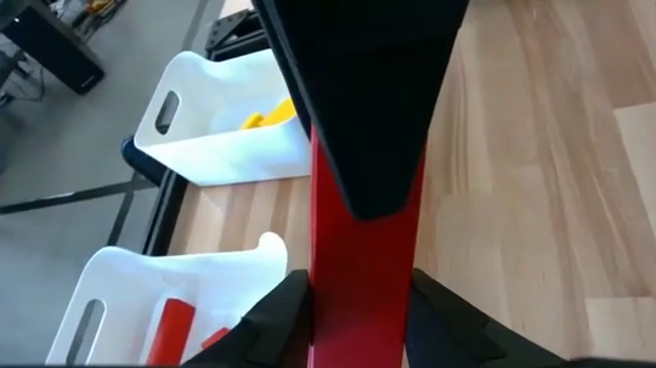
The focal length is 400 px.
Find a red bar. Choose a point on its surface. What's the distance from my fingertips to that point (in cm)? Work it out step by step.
Where the fingertips would meet: at (356, 291), depth ≈ 11.0 cm
Red bar: at (356, 346), depth ≈ 9.9 cm
Ahead = object depth − fingertip depth = 9.9 − 11.0 = -1.1 cm
Right of the fingertips ≈ -0.1 cm
Down from the fingertips ≈ 1.2 cm
Distance = √(ahead² + right² + down²) = √((-1.1)² + (-0.1)² + 1.2²) = 1.6 cm
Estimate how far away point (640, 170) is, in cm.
26.1
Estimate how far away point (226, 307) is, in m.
0.344
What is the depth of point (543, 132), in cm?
30.3
